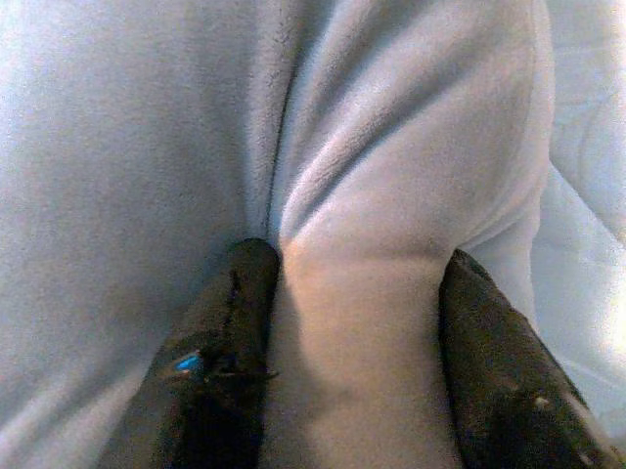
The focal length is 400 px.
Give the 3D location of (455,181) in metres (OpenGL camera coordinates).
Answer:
(0.030, 0.010, -0.082)

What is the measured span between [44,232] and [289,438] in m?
0.06

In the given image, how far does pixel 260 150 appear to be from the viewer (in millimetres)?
90

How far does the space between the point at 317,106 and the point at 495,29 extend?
0.04m

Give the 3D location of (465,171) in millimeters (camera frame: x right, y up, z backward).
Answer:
(32, 12, -82)

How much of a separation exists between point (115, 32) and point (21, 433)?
7.9 cm

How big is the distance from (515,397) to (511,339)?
0.41 inches

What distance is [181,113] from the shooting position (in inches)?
3.13

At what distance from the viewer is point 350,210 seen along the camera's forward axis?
0.08 m

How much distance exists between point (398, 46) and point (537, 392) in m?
0.07

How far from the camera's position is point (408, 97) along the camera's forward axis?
0.08 meters

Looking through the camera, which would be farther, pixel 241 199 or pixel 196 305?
pixel 241 199

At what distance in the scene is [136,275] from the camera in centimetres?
8.3

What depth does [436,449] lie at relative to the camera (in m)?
0.07

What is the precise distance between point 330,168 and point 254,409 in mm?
49

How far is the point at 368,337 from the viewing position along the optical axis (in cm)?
7.3

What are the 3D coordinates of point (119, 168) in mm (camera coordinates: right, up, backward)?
(-38, 12, -77)

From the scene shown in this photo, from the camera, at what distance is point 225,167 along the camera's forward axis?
89mm

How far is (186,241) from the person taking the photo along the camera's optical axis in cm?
8.9
